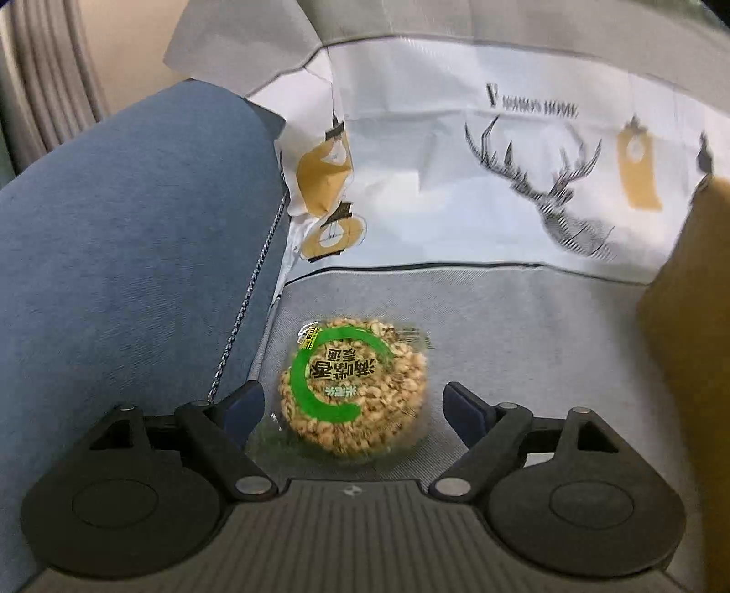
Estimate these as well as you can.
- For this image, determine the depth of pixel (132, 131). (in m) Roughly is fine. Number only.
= 0.15
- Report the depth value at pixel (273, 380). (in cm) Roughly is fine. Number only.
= 21
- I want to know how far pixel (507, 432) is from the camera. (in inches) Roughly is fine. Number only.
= 3
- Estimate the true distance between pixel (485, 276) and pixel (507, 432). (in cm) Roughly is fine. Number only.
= 17
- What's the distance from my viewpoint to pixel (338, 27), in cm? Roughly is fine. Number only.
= 27
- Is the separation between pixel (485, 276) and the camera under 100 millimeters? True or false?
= False
